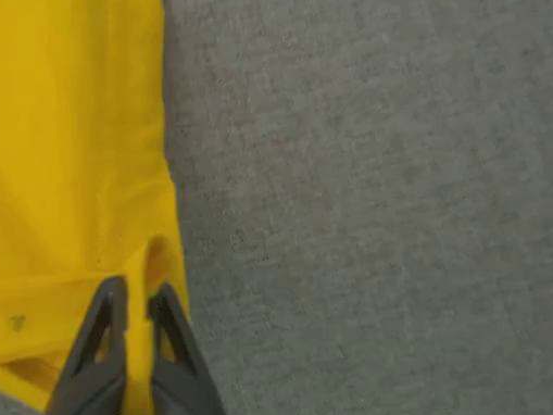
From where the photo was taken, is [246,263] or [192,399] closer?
[192,399]

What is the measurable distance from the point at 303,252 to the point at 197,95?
0.164 feet

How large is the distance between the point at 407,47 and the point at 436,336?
0.073 meters

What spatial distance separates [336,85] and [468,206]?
0.044m

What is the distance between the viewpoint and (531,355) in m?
0.141

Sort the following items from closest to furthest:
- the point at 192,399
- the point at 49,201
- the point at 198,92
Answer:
1. the point at 192,399
2. the point at 49,201
3. the point at 198,92

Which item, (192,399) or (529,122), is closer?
(192,399)

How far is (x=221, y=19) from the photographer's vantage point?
150 mm

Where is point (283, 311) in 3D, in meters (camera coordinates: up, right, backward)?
(-0.026, 0.001, -0.136)

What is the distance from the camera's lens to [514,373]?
0.458ft

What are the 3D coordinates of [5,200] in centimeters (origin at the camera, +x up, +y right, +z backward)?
(0.2, -6.8, -12.4)

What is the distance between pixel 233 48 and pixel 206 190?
0.040 m

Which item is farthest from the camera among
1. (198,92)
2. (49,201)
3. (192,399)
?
(198,92)

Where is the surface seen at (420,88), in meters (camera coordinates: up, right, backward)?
(0.030, 0.035, -0.150)

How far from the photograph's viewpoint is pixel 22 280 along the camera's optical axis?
0.117 meters

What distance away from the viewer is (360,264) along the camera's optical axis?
0.139 metres

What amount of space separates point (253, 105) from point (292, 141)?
0.014 metres

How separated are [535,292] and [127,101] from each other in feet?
0.356

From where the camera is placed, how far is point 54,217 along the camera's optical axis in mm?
123

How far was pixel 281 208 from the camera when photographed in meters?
0.140

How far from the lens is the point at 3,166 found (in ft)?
0.413

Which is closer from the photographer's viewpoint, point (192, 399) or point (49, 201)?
point (192, 399)

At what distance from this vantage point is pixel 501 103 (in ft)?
0.496
